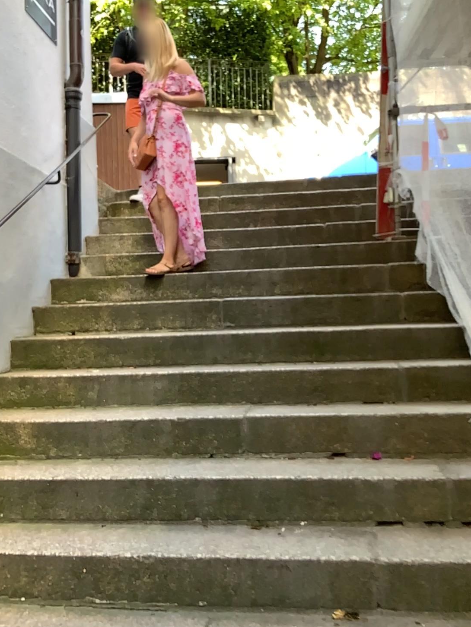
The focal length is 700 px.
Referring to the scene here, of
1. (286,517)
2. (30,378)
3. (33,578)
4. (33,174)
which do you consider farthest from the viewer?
(33,174)

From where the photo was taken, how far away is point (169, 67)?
4.40 metres

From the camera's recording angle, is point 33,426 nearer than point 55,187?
Yes

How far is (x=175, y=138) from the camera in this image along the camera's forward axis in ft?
14.5

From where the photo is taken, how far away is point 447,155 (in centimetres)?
342

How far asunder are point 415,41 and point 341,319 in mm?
1641

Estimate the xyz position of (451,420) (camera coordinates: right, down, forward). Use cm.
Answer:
(90, 45, 294)

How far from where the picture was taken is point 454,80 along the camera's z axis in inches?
125

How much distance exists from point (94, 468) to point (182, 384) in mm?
669

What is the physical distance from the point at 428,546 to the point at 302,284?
80.1 inches

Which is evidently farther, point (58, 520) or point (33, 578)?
point (58, 520)

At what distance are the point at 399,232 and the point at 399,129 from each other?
69 cm

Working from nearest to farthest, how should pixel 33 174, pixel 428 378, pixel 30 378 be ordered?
pixel 428 378 < pixel 30 378 < pixel 33 174

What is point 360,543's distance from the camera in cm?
236

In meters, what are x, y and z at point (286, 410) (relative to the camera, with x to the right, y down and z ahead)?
(0.22, 0.43, 3.08)

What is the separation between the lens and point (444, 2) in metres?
3.23

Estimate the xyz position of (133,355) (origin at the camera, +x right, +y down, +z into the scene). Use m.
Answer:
(-0.54, 0.22, 3.70)

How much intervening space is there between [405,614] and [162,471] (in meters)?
1.05

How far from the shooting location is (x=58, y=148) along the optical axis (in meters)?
4.76

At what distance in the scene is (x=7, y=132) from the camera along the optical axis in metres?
3.79

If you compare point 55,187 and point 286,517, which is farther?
point 55,187

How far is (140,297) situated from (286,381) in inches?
51.5

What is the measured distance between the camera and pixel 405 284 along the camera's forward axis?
400cm
